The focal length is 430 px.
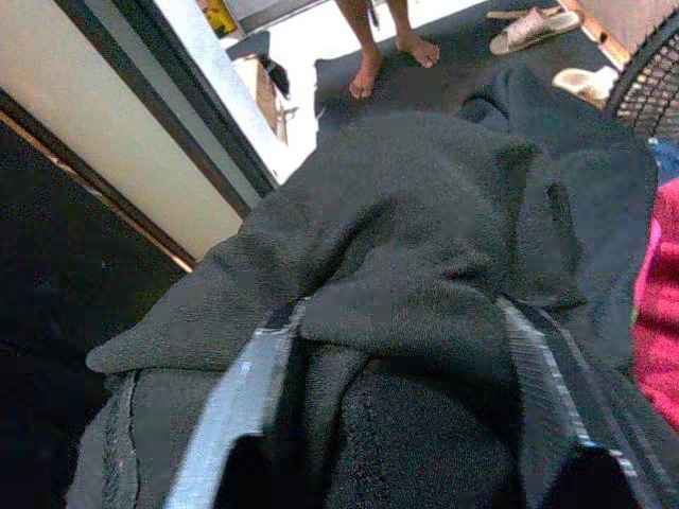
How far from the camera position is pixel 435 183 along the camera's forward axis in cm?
10.7

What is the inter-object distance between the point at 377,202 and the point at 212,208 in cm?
102.1

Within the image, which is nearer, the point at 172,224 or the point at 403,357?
the point at 403,357

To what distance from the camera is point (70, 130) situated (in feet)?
2.90

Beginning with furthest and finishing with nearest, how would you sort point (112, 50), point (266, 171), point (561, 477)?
point (266, 171) → point (112, 50) → point (561, 477)

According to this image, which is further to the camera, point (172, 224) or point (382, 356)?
point (172, 224)

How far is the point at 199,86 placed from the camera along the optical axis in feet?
2.93

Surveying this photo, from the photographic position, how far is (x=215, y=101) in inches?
36.61

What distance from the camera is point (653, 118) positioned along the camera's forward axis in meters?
0.45

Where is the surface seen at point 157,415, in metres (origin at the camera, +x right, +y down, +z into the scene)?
(-0.046, 0.040, 0.106)

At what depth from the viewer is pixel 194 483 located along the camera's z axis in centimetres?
6.0

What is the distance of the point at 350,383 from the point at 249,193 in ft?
3.42

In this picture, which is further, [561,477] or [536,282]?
[536,282]

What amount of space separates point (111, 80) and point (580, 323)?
87.9 centimetres

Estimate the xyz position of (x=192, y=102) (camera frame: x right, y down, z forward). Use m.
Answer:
(-0.317, -0.315, 0.901)

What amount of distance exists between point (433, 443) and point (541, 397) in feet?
0.07

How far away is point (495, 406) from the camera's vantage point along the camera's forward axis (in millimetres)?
83

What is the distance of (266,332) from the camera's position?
0.09 meters

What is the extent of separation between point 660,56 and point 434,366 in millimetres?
472

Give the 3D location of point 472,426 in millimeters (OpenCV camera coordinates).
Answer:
(24, 33, 83)

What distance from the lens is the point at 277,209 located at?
0.444ft

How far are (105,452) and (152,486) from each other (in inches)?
0.80

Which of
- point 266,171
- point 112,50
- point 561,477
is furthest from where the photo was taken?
point 266,171
